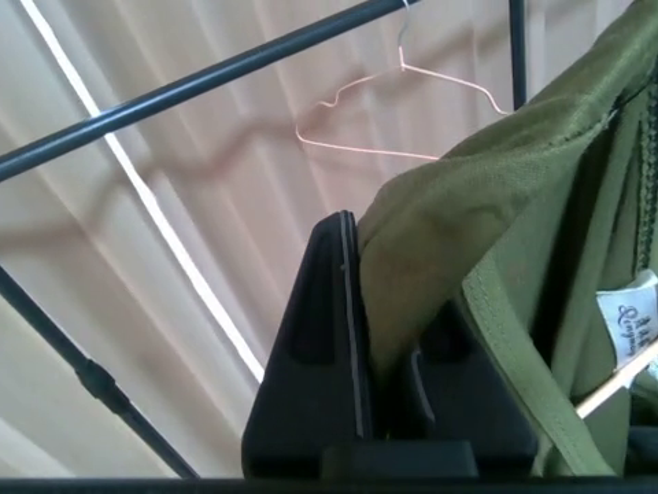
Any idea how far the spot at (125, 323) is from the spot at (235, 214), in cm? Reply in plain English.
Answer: Approximately 28.4 centimeters.
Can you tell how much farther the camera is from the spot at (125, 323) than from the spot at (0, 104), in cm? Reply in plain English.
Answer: Around 24.2 centimeters, I think.
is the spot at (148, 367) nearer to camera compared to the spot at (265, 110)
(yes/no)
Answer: No.
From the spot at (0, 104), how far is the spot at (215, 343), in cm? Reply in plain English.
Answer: My estimate is 52.3 centimeters.
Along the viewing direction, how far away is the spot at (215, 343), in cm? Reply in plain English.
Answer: Estimated at 88.3 centimeters.
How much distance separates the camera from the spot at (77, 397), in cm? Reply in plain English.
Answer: I'd estimate 84.9 centimeters.
